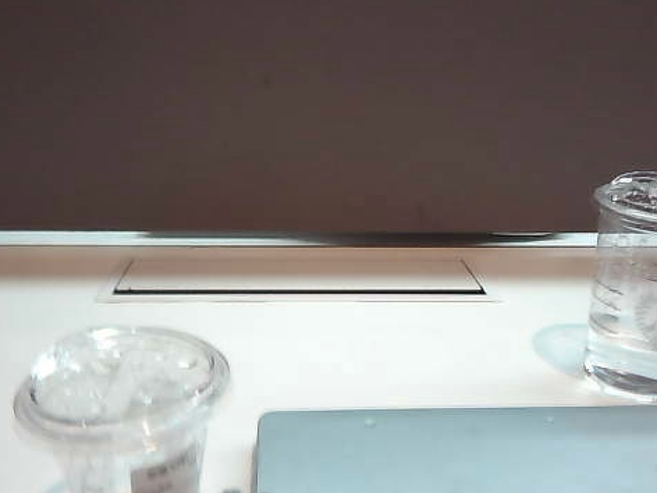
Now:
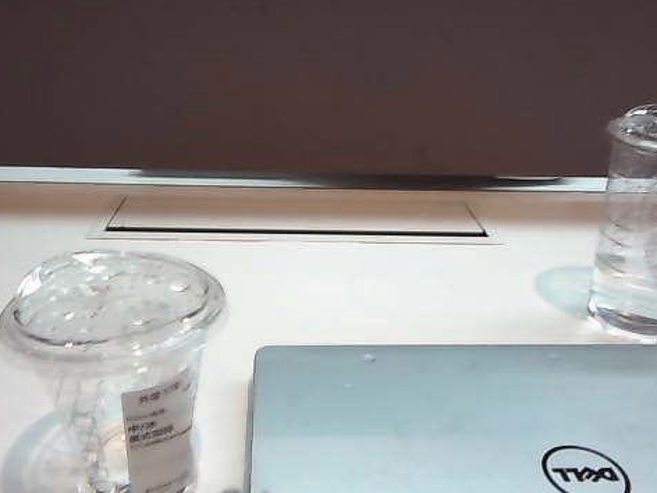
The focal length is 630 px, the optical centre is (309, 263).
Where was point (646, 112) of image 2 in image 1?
[631, 179]
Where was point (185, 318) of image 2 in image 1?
[193, 395]
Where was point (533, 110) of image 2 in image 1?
[526, 170]
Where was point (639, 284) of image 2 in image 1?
[632, 345]
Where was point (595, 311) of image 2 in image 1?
[591, 370]
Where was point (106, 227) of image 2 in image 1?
[114, 290]
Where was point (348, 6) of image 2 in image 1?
[345, 76]
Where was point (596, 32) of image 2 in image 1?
[583, 97]
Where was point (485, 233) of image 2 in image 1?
[482, 290]
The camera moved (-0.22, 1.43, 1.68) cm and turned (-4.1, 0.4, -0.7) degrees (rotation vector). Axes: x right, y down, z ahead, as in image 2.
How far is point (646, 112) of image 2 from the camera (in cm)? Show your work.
Same point in image 1: (631, 179)
Lens distortion: small
Corrected for the turn = (631, 179) rotated by (4.1, -0.4, 0.7) degrees = (631, 137)
Parallax in y = 137 - 112 = 25 px
Pixels from centre = 137 - 263 = -126 px
Depth = (focal length * move down - pixels from centre * move ahead) / parallax = (630 * 1.43 - (-126) * 1.68) / 25 = (900.9 - (-211.68)) / 25 = 1112.58 / 25 = 44.5 cm
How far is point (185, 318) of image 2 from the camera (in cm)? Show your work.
Same point in image 1: (193, 395)
Lens distortion: small
Corrected for the turn = (193, 395) rotated by (4.1, -0.4, 0.7) degrees = (189, 347)
Parallax in y = 347 - 318 = 29 px
Pixels from centre = 347 - 263 = 84 px
Depth = (focal length * move down - pixels from centre * move ahead) / parallax = (630 * 1.43 - 84 * 1.68) / 29 = (900.9 - 141.12) / 29 = 759.78 / 29 = 26.2 cm
